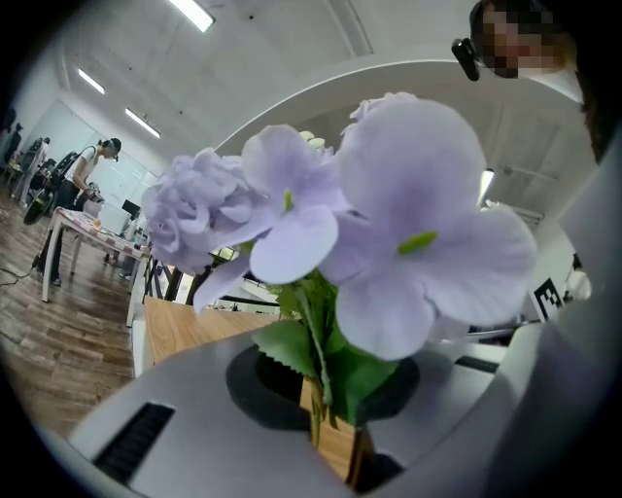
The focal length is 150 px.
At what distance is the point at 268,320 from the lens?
823mm

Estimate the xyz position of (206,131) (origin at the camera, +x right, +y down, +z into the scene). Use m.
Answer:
(-2.522, -2.768, 2.474)

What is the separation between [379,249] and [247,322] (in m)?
0.802

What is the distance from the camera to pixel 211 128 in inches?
94.51

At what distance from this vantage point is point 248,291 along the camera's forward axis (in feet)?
25.509

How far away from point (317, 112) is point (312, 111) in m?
0.039

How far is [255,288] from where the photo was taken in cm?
771.0

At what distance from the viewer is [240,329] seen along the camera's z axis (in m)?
0.550

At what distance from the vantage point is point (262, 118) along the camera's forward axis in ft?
3.141

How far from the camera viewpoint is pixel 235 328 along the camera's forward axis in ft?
1.758

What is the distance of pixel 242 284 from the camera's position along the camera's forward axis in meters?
7.852

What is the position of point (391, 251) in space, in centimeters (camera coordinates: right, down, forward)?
(3.7, 0.2, 6.5)

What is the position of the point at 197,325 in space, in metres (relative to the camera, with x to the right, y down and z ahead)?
(-0.414, 0.278, 0.413)

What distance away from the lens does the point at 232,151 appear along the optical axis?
1399mm
